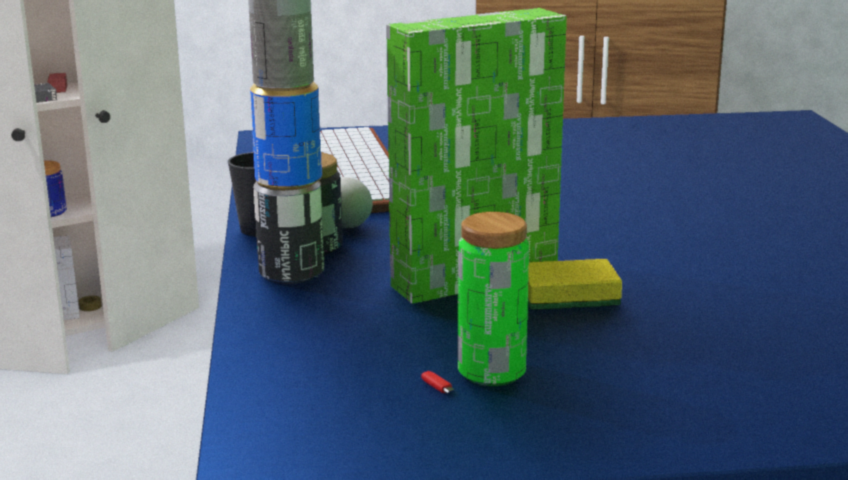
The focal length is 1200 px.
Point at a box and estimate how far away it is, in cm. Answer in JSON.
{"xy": [471, 137], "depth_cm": 125.6}
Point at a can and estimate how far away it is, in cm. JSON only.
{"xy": [289, 233], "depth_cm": 131.7}
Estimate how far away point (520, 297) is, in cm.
108.7
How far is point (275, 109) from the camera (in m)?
1.271
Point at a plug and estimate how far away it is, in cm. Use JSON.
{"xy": [437, 382], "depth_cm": 110.6}
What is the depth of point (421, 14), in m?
3.774
